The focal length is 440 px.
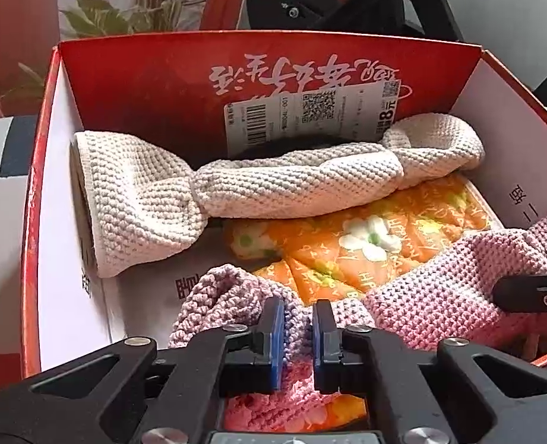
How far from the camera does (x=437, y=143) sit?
29.2cm

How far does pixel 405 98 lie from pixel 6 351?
1.079ft

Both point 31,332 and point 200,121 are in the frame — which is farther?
point 200,121

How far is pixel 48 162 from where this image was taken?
170 millimetres

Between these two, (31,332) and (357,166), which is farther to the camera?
(357,166)

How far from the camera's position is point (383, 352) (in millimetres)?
94

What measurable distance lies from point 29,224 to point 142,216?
72 millimetres

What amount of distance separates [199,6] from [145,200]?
0.656 m

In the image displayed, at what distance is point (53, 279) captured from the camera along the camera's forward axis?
0.484 feet

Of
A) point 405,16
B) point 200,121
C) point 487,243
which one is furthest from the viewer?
point 405,16

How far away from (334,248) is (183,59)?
142 millimetres

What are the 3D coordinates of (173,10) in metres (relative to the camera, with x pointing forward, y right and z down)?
(0.713, -0.183, -0.374)

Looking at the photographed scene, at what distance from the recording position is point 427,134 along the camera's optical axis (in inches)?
11.93

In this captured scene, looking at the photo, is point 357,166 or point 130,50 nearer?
point 130,50

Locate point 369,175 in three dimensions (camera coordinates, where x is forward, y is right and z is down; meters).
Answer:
(0.264, 0.058, -0.028)

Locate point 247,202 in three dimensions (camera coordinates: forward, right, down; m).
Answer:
(0.239, -0.014, -0.010)

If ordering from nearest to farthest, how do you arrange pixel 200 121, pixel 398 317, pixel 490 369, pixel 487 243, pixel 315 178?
1. pixel 490 369
2. pixel 398 317
3. pixel 487 243
4. pixel 315 178
5. pixel 200 121

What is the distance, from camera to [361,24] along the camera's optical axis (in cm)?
92.4

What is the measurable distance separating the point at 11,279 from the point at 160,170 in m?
0.133

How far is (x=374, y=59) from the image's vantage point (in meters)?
0.283

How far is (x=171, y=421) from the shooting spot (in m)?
0.067

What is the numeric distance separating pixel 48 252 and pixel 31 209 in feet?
0.056

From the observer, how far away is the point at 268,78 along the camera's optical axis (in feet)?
0.895
